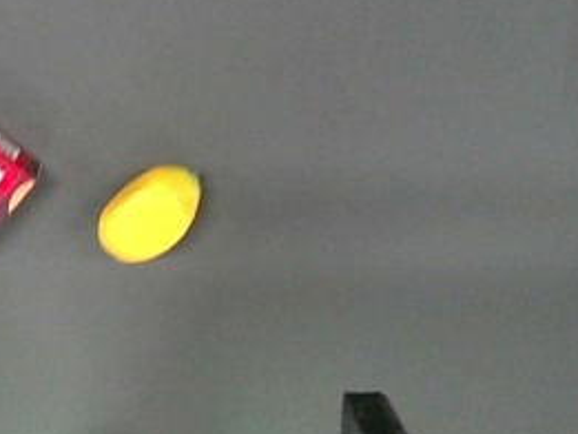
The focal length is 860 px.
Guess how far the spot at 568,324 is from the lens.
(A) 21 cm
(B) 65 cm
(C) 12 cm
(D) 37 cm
(B)
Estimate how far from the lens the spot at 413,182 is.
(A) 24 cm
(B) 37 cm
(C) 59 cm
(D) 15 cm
(C)
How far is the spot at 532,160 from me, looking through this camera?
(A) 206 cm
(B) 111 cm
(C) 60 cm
(C)
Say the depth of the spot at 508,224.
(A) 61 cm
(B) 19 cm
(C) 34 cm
(A)
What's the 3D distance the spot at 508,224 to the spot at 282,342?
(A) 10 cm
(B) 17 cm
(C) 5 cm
(B)
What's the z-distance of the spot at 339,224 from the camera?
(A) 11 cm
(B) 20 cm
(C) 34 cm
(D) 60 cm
(D)
